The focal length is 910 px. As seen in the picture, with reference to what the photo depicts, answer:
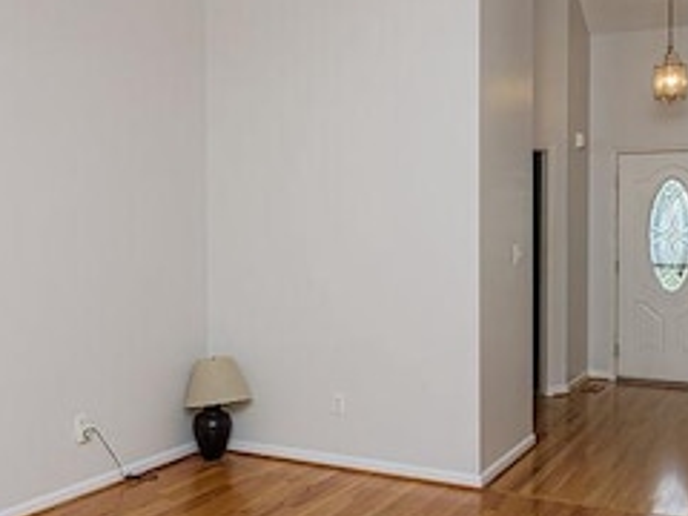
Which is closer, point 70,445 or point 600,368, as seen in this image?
point 70,445

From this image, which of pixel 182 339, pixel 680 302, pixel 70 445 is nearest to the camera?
pixel 70 445

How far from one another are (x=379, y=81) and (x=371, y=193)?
2.01 feet

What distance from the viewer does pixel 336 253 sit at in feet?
17.0

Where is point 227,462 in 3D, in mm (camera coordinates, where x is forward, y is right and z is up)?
(5352, -690, -1197)

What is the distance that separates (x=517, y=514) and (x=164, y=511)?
5.60ft

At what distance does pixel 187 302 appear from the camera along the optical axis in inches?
214

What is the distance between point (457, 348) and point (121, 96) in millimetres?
2245

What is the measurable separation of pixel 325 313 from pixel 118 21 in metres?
1.98

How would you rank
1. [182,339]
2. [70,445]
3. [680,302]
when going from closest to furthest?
[70,445], [182,339], [680,302]

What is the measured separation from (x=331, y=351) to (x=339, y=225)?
2.39ft

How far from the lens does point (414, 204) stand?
4.92 meters

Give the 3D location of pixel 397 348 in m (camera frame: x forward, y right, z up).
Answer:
(5.05, 0.28, -0.49)

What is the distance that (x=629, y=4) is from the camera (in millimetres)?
7926

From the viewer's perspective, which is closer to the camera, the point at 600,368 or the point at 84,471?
the point at 84,471

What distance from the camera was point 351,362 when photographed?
5201 mm

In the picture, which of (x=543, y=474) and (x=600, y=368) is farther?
(x=600, y=368)

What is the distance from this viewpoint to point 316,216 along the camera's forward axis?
5239 millimetres

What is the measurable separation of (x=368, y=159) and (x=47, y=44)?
1791 mm

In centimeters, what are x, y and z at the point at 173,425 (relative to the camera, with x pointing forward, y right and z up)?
(534, -101, -98)

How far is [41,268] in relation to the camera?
438cm

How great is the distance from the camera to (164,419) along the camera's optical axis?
5.26 m

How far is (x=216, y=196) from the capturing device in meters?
5.54
